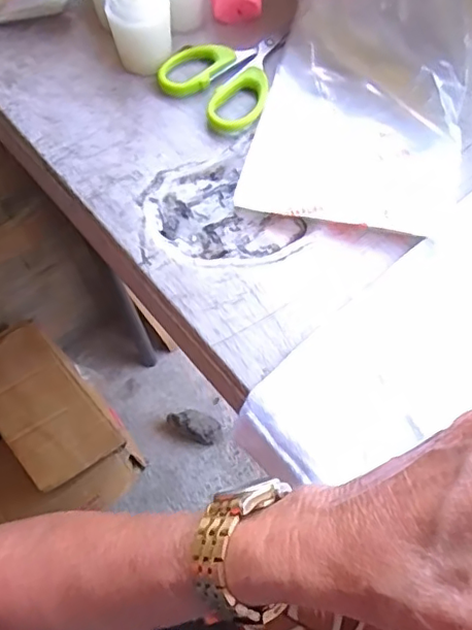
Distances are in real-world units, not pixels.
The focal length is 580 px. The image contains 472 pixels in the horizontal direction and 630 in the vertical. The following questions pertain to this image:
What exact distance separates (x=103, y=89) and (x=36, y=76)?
0.162 feet

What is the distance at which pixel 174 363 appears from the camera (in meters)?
1.10

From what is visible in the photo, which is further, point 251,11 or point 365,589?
point 251,11

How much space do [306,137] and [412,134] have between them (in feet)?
0.20

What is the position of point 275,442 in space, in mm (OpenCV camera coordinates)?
(20, 64, 288)

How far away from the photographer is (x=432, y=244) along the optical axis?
0.32m

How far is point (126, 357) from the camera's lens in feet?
3.66

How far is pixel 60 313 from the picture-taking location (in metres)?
1.03

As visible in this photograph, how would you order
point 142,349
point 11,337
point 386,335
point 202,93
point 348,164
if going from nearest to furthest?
point 386,335
point 348,164
point 202,93
point 11,337
point 142,349

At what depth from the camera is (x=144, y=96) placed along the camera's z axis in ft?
1.26

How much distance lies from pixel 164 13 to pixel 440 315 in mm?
241

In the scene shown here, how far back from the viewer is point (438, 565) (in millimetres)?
166

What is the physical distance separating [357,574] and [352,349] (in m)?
0.14

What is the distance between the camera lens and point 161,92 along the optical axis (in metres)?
0.38

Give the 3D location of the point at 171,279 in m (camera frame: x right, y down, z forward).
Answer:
(-0.036, -0.019, 0.329)

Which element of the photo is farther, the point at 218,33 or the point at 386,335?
the point at 218,33

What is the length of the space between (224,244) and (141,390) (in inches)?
31.22

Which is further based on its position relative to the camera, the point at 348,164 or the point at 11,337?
the point at 11,337

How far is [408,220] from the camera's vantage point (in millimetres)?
325

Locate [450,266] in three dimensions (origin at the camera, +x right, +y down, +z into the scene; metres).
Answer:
(0.117, -0.026, 0.318)

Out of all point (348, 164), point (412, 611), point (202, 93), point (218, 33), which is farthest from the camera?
point (218, 33)

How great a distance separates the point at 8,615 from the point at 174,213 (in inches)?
8.83

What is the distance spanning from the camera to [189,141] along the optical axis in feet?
1.21
